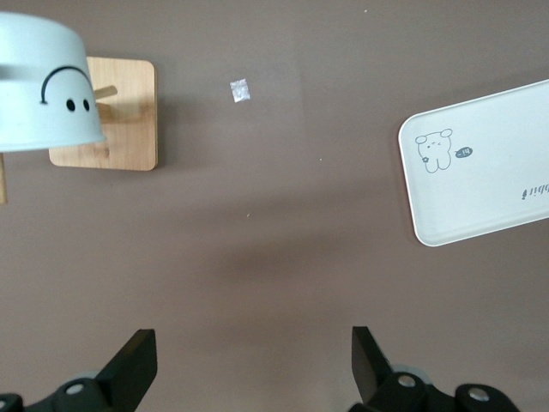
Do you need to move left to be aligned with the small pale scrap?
yes
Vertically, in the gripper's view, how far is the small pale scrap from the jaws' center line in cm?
20.6 cm up
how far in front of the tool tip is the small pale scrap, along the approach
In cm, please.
35.4 cm
